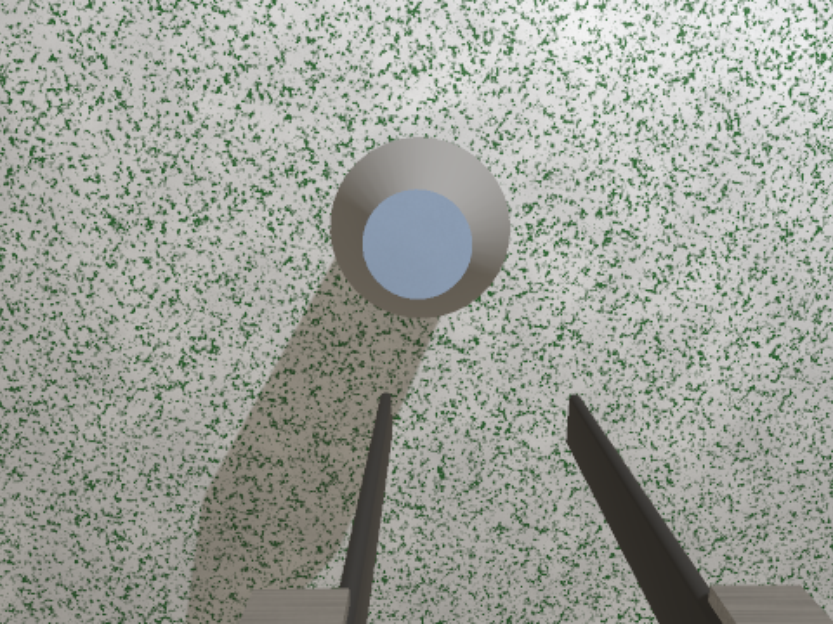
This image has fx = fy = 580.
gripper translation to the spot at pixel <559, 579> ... Right 74 mm / down 205 mm / forward 192 mm
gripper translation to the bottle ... Left 16 mm / up 53 mm / forward 7 mm
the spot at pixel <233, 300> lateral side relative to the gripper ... Left
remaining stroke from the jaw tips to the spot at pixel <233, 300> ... 198 mm
